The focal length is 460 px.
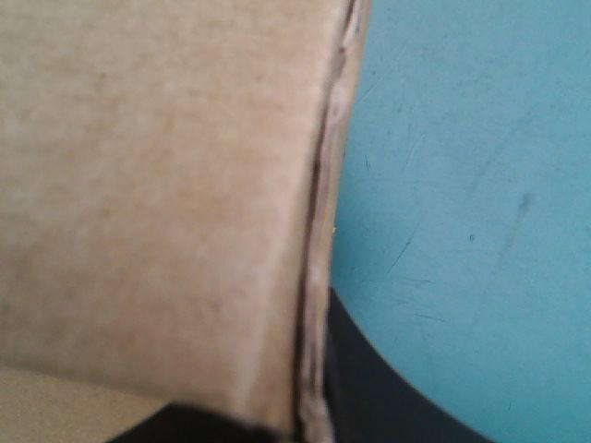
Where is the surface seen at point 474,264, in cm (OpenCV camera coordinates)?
(10.5, 3.8, 26.8)

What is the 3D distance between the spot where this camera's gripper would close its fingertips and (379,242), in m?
0.157

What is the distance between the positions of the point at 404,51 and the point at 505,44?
5.7cm

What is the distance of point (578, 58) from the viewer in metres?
0.261

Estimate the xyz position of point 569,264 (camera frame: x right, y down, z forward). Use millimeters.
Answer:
(158, 37, 265)

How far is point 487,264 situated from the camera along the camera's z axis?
0.879 feet

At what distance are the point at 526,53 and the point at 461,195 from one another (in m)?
0.088

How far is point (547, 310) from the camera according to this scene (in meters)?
0.267

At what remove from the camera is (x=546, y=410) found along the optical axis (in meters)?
0.269

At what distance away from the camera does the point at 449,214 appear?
0.268 m

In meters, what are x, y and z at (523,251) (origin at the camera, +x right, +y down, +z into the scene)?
(0.132, 0.030, 0.266)

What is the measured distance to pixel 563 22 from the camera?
261 mm

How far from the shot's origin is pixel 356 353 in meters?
0.087

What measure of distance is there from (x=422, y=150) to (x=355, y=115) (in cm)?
4.5

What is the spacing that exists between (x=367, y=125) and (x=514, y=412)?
0.190 metres

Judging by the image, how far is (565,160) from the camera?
26.3 cm

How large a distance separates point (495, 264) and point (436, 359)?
66 millimetres

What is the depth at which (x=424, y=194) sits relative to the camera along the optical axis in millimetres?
269

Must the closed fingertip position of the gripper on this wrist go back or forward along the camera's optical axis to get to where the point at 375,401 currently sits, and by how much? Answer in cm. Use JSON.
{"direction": "back", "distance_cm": 5.2}

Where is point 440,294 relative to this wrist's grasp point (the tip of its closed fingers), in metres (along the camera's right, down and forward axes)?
(0.085, 0.024, 0.148)

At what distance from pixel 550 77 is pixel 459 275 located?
0.408ft

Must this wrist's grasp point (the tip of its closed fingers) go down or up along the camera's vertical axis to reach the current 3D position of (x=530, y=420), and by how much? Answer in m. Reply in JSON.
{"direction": "down", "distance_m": 0.097}
